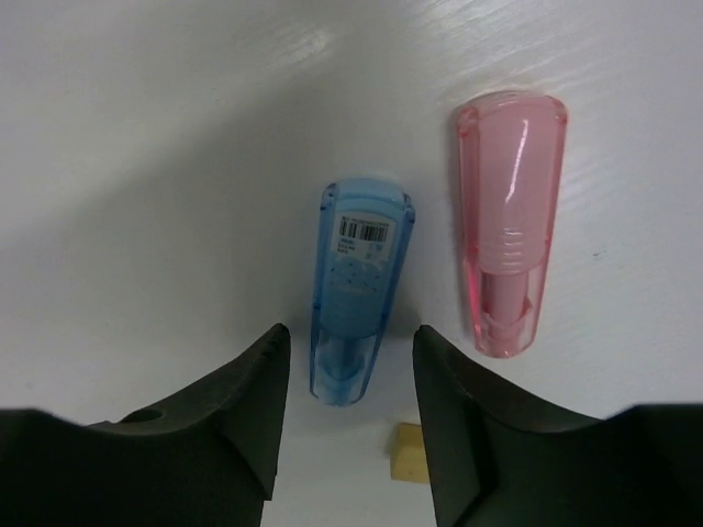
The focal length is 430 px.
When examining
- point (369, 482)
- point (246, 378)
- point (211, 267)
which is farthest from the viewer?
point (369, 482)

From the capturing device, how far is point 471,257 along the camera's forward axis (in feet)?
0.415

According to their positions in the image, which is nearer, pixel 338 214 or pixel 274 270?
pixel 338 214

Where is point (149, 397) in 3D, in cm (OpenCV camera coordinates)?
(-8.1, 5.2, 16.9)

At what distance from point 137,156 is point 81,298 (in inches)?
2.27

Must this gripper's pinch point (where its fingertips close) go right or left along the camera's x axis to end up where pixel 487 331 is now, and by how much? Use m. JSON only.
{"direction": "right", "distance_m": 0.043}

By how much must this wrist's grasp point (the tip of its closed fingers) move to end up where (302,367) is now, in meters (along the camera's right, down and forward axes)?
(-0.018, 0.014, 0.010)

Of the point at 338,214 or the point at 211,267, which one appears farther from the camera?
the point at 211,267

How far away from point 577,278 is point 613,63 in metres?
0.064

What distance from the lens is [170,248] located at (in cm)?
13.5

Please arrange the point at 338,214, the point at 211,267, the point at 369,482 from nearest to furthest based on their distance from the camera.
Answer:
the point at 338,214 < the point at 211,267 < the point at 369,482

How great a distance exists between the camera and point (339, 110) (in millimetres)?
114

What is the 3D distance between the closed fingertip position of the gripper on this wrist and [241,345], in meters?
0.040

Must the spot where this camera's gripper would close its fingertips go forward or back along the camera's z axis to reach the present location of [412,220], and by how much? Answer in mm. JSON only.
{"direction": "back", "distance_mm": 28}

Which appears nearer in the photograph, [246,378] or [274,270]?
[246,378]

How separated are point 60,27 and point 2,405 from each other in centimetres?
15.0

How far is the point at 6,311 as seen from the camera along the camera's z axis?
0.148 m

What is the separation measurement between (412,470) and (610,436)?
0.149 meters

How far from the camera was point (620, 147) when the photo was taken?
11.7 cm

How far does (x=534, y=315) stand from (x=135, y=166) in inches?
5.02

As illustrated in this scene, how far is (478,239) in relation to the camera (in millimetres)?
121

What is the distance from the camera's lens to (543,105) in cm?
10.3

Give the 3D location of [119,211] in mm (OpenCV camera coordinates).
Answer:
(-71, -17, 129)

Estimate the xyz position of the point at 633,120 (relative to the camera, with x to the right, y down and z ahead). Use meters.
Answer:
(0.074, -0.039, 0.114)

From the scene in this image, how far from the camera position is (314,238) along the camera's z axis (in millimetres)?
132

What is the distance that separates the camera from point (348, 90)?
0.111 meters

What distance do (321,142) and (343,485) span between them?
154mm
